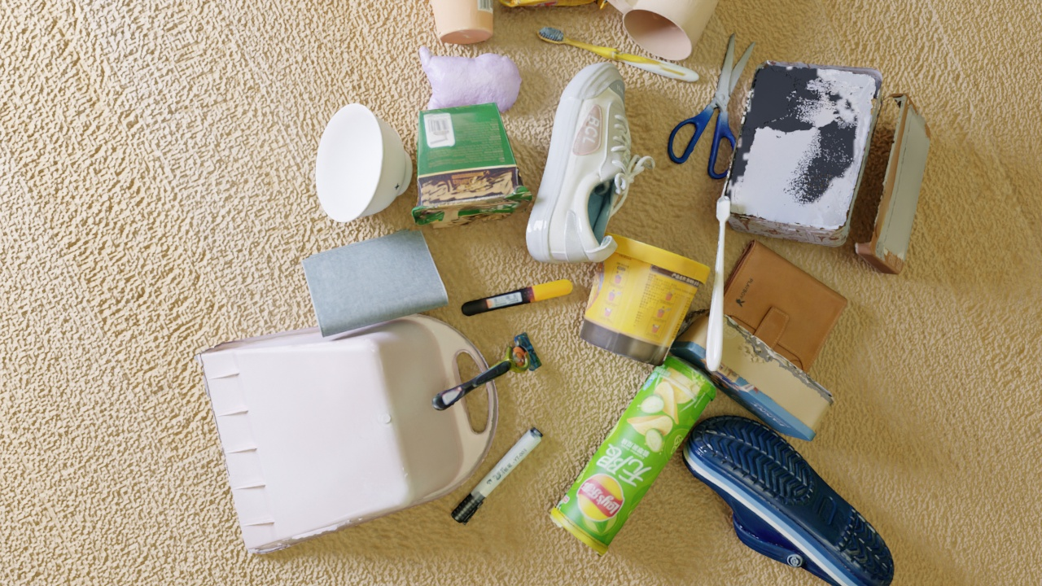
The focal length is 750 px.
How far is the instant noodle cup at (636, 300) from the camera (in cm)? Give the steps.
Edge pixels: (661, 248), (621, 355)
True size parallel to the image plane ~ 12.0 cm
Apparent size = sqrt((661 - 621)**2 + (355 - 248)**2) = 114 px
Distance from the camera = focal length * true size / apparent size = 750 * 12.0 / 114 = 78.9 cm
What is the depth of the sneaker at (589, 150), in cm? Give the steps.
Edge pixels: (613, 64), (563, 262)
True size parallel to the image plane ~ 20.7 cm
Apparent size = sqrt((613 - 563)**2 + (262 - 64)**2) = 204 px
Distance from the camera = focal length * true size / apparent size = 750 * 20.7 / 204 = 76.1 cm
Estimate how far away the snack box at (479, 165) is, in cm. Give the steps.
Edge pixels: (468, 105), (468, 223)
True size parallel to the image plane ~ 12.0 cm
Apparent size = 223 - 105 = 118 px
Distance from the camera = focal length * true size / apparent size = 750 * 12.0 / 118 = 76.3 cm
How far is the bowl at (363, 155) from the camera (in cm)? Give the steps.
Edge pixels: (351, 103), (351, 221)
True size parallel to the image plane ~ 12.0 cm
Apparent size = 221 - 103 = 118 px
Distance from the camera = focal length * true size / apparent size = 750 * 12.0 / 118 = 76.3 cm
